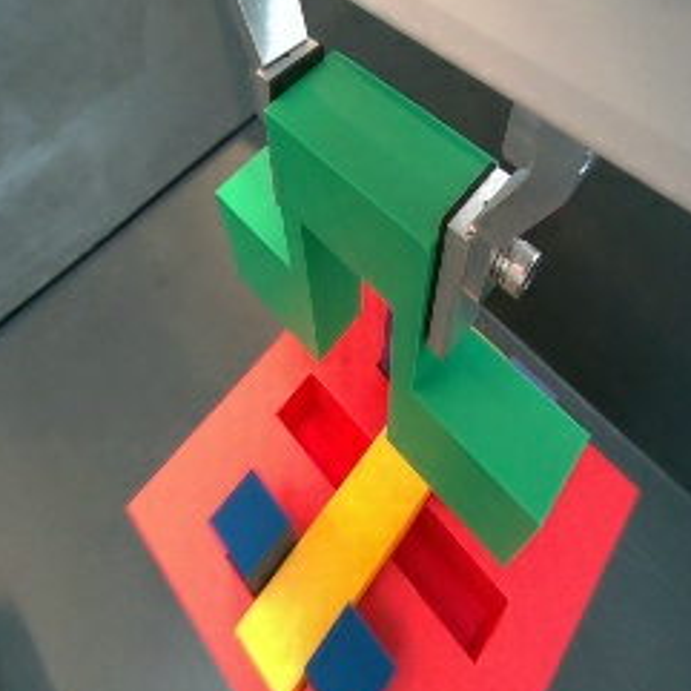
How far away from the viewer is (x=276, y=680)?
215 mm

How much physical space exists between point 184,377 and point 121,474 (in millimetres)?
74

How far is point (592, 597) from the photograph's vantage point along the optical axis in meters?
0.31

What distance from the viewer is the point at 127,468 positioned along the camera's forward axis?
343 mm

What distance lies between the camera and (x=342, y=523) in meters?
0.24

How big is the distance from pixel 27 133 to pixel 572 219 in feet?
1.49

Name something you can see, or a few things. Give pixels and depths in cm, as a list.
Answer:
- bar (342,551): 23.9 cm

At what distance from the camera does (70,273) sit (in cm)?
41.9

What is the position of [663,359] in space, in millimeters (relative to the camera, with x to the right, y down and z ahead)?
(217, 7, 302)

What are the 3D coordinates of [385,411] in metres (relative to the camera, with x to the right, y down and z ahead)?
(0.027, 0.034, 0.305)

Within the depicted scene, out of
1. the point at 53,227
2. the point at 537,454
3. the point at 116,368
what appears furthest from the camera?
the point at 53,227

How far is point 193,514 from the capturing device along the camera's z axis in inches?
10.90

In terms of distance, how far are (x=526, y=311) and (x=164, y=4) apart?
0.41m

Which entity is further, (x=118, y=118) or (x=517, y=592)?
(x=118, y=118)

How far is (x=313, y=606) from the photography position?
0.751ft

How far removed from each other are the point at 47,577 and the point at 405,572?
251 millimetres

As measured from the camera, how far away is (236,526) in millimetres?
220

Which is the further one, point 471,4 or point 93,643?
point 93,643
